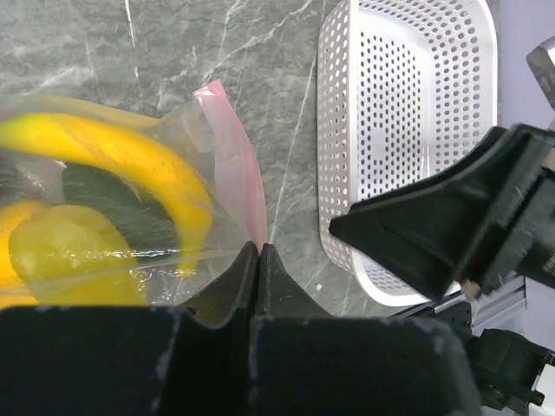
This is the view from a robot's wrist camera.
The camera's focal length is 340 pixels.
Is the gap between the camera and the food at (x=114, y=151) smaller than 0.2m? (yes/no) no
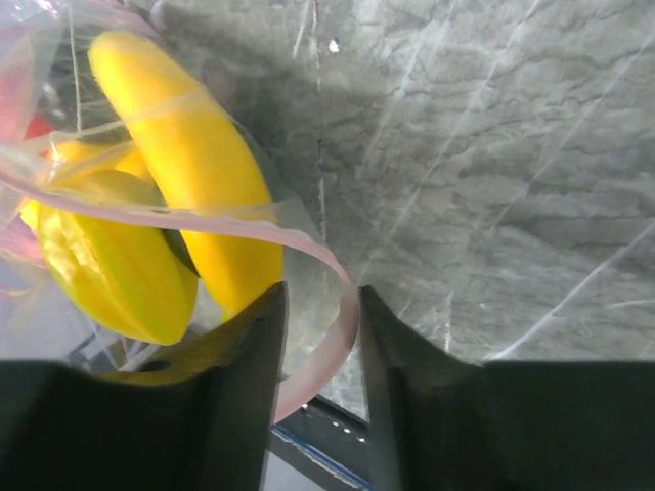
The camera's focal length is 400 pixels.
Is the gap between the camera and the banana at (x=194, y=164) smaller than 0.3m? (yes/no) yes
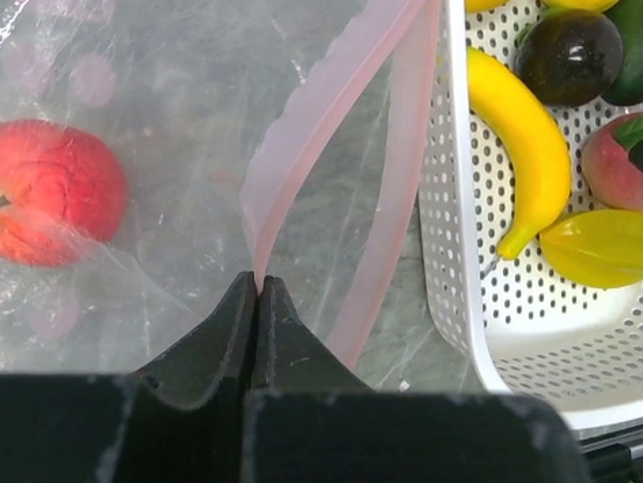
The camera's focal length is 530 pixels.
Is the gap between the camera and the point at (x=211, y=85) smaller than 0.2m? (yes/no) no
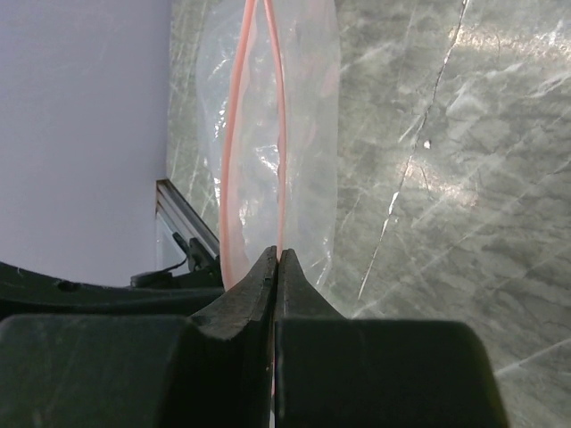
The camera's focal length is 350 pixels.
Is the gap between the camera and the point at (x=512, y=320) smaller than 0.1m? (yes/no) no
